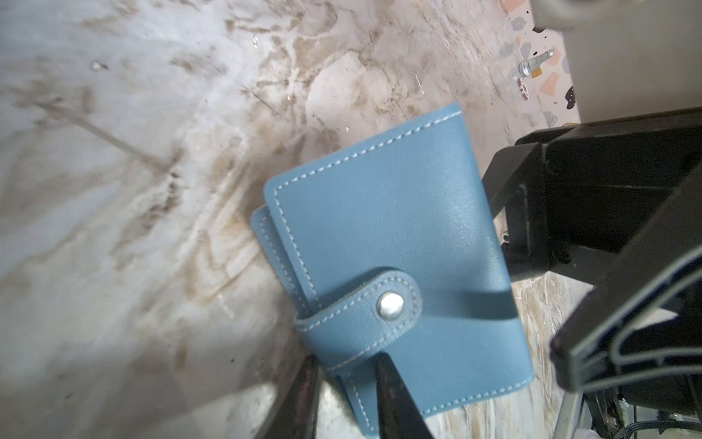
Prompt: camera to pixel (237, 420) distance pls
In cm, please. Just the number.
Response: 7.8

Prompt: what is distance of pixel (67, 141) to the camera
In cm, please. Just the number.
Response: 6.9

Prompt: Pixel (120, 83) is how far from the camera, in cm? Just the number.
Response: 7.9

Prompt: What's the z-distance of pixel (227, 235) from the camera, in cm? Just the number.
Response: 8.8

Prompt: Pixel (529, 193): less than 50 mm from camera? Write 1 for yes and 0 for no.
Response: 0

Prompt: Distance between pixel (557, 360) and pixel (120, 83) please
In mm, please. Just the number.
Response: 148

